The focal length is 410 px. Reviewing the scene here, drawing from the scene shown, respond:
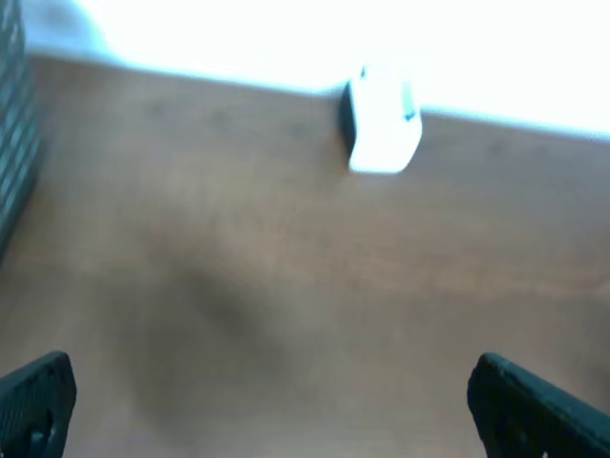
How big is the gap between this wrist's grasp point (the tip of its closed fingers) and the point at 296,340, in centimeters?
31.6

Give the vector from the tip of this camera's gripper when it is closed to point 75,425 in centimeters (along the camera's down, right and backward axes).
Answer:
(12.0, -17.1, -21.2)

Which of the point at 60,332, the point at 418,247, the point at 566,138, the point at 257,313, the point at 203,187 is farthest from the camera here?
the point at 566,138

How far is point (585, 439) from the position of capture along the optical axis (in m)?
0.065

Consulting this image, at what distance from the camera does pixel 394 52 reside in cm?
60.5

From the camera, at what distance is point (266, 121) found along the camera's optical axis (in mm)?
583

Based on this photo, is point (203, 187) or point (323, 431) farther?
point (203, 187)

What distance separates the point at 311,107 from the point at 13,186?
41.8cm

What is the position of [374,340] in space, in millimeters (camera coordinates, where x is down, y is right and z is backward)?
(113, 69, -425)

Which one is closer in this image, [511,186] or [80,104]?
[80,104]

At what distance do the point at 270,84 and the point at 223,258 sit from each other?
0.316 m

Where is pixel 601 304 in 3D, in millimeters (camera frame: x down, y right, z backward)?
(95, 369, -542)

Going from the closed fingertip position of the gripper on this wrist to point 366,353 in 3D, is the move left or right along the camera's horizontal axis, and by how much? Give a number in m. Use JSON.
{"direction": "right", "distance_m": 0.069}

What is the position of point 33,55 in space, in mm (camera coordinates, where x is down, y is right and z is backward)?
(-240, -374, -536)

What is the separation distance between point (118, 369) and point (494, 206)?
1.715 ft

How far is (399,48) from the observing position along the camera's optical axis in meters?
0.600

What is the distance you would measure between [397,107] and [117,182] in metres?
0.361

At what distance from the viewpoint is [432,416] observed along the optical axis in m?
0.394

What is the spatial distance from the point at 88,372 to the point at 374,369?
10.24 inches

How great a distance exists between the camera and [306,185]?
0.530 metres

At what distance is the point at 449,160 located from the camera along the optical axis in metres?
0.642

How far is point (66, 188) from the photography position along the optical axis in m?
0.430

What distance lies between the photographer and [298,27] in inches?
21.73

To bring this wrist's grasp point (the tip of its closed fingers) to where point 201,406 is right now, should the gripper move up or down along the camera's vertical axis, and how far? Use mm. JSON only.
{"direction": "down", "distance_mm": 116}

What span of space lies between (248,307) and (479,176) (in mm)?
421

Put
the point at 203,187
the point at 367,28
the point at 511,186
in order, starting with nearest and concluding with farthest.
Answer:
the point at 203,187, the point at 367,28, the point at 511,186

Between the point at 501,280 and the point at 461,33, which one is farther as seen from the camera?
the point at 461,33
